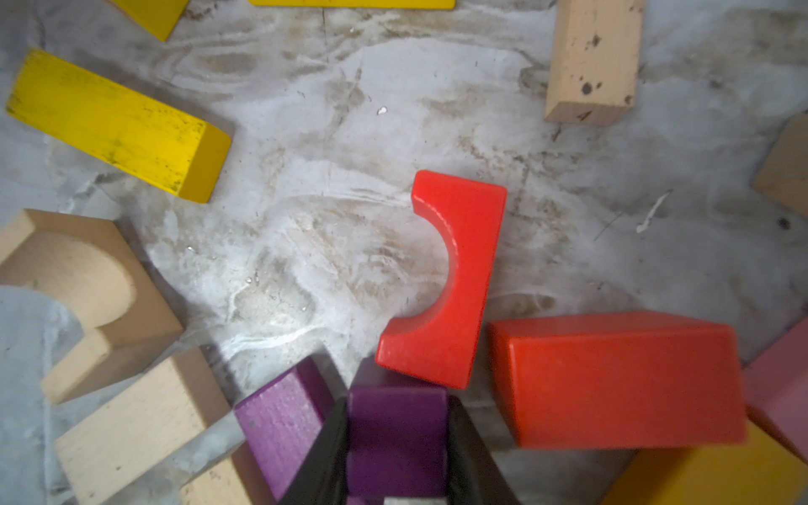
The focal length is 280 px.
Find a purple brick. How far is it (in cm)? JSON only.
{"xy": [397, 405], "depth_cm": 8.2}
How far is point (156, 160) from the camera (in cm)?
11.1
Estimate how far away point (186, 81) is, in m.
0.128
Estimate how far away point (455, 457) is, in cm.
7.6
